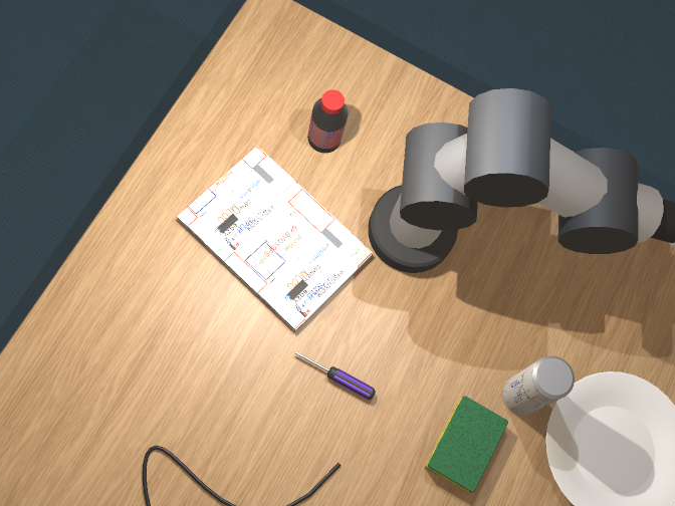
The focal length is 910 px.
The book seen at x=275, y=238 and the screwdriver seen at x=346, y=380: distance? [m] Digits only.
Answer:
0.21
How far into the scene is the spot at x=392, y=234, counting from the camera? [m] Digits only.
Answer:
1.23
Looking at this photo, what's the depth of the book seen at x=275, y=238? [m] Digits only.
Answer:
1.23
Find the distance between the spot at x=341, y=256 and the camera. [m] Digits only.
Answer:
1.24
